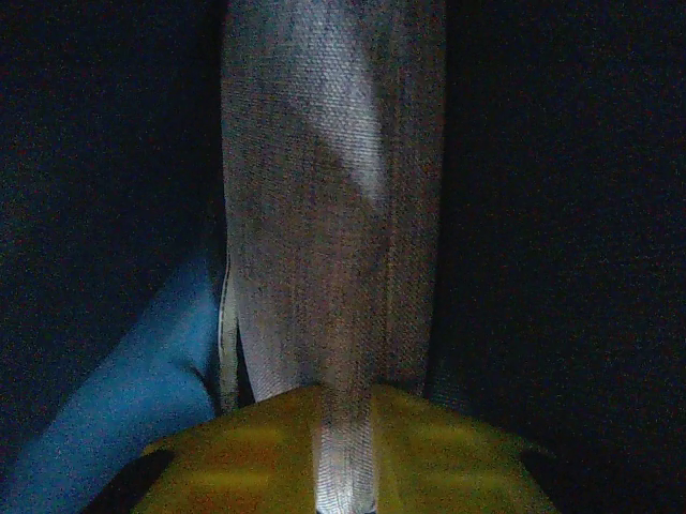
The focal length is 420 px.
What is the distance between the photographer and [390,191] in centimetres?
8.4

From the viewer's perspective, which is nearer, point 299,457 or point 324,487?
point 299,457

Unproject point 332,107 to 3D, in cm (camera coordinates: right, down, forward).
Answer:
(-0.2, -2.9, 8.1)

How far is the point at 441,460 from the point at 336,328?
35mm

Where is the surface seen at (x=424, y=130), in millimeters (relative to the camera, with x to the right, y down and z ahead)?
(17, -25, 83)

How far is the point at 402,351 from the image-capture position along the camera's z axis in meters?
0.094

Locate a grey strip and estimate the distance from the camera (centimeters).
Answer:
(333, 214), 8.4 centimeters

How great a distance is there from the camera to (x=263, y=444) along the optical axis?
0.067 meters

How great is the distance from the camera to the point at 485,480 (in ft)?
0.193

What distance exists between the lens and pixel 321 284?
0.293 feet

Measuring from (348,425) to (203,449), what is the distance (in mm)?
36

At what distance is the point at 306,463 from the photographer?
0.209 feet

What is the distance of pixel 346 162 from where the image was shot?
82 millimetres

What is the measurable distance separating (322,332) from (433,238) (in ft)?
0.102

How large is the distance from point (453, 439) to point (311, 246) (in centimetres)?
4.5

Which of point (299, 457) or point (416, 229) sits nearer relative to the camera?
point (299, 457)

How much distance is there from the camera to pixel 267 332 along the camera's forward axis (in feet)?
0.329

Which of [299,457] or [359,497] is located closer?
[299,457]
